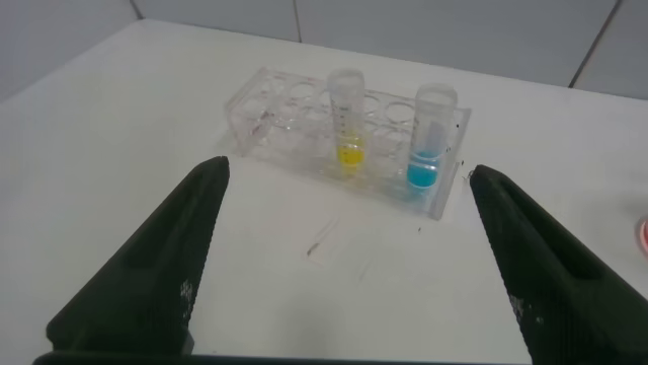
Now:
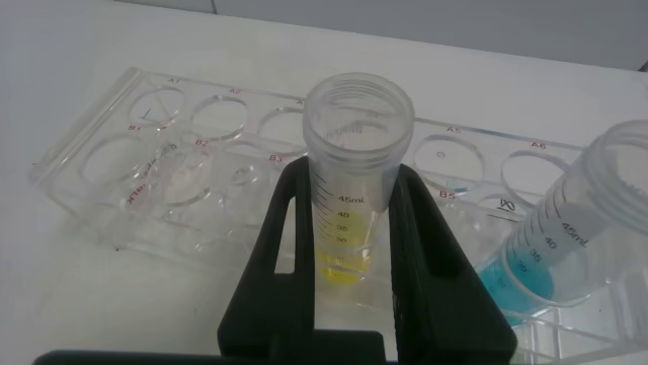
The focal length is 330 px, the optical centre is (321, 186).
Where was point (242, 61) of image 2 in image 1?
[313, 70]
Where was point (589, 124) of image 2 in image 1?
[523, 115]
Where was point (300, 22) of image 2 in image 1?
[351, 48]
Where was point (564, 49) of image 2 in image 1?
[519, 69]
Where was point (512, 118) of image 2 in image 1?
[473, 109]
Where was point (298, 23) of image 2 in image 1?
[350, 49]
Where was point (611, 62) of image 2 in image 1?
[551, 78]
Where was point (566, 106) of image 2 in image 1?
[512, 104]
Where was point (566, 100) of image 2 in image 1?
[514, 101]
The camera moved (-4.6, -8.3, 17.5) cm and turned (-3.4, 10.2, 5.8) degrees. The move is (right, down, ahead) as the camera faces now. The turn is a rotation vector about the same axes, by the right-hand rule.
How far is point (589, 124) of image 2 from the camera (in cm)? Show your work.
Match in image 1: (523, 115)
Lens distortion: small
Without the rotation = (523, 115) rotated by (3.4, -10.2, -5.8) degrees = (444, 85)
Parallax in x = 444 - 589 = -145 px
Pixels from centre = 444 - 321 = 123 px
Depth = (focal length × move right - pixels from centre × move ahead) / parallax = (330 × (-4.6) - 123 × 17.5) / (-145) = (-1518 - 2152.5) / (-145) = -3670.5 / (-145) = 25.3 cm
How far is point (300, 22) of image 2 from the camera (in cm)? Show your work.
Match in image 1: (351, 48)
Lens distortion: small
Without the rotation = (351, 48) rotated by (3.4, -10.2, -5.8) degrees = (277, 24)
Parallax in x = 277 - 300 = -23 px
Pixels from centre = 277 - 321 = -44 px
Depth = (focal length × move right - pixels from centre × move ahead) / parallax = (330 × (-4.6) - (-44) × 17.5) / (-23) = (-1518 - (-770)) / (-23) = -748 / (-23) = 32.5 cm
